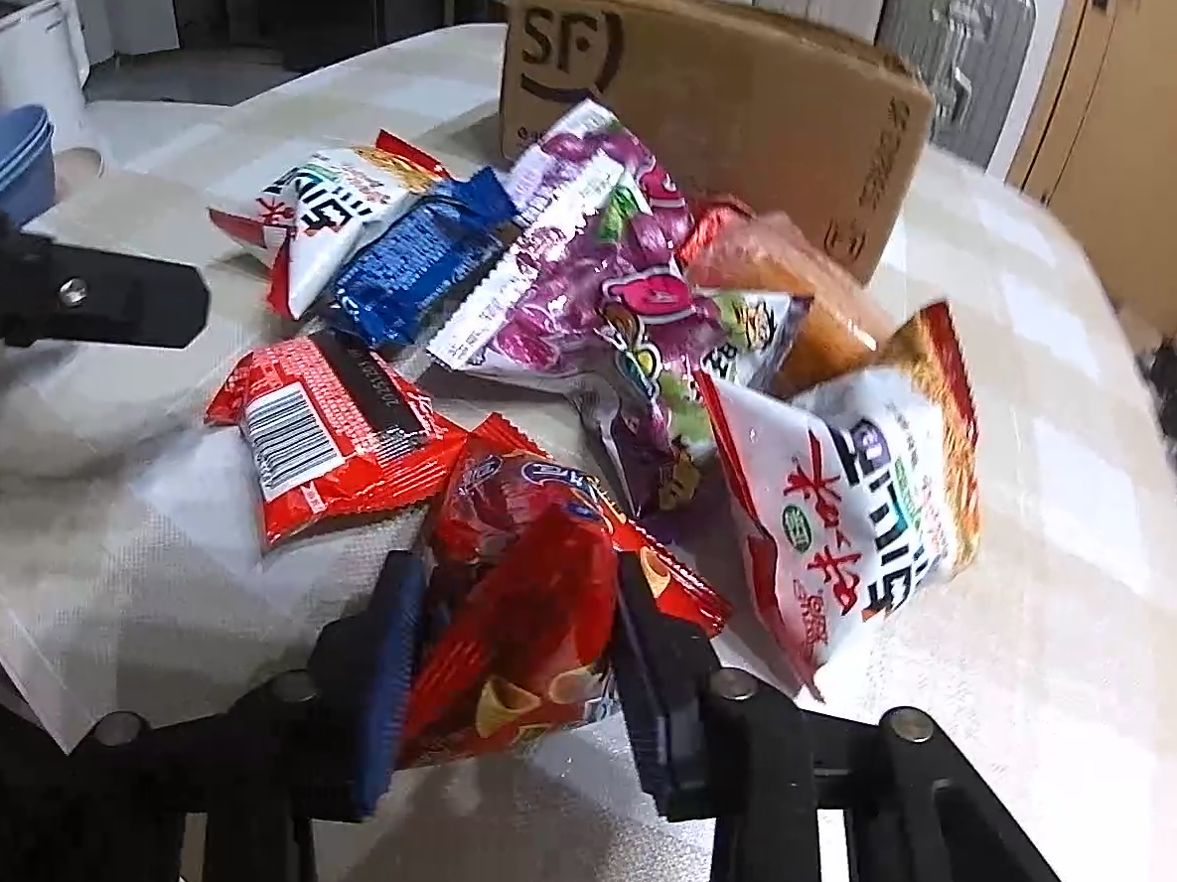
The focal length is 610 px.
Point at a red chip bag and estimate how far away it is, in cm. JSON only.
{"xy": [532, 591], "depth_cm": 9.9}
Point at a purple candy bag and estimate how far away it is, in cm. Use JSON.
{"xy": [582, 273], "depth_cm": 18.5}
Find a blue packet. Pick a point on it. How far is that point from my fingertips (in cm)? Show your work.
Where the fingertips would meet: at (515, 593), depth ≈ 12.9 cm
Blue packet: at (413, 263), depth ≈ 18.7 cm
Ahead = object depth - fingertip depth = 18.7 - 12.9 = 5.8 cm
Right of the fingertips ≈ -3.2 cm
Down from the fingertips ≈ -8.7 cm
Distance = √(ahead² + right² + down²) = √(5.8² + (-3.2)² + (-8.7)²) = 10.9 cm
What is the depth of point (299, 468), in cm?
16.1
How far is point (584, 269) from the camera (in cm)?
18.6
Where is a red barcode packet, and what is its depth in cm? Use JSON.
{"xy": [324, 432], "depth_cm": 16.6}
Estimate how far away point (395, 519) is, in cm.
17.9
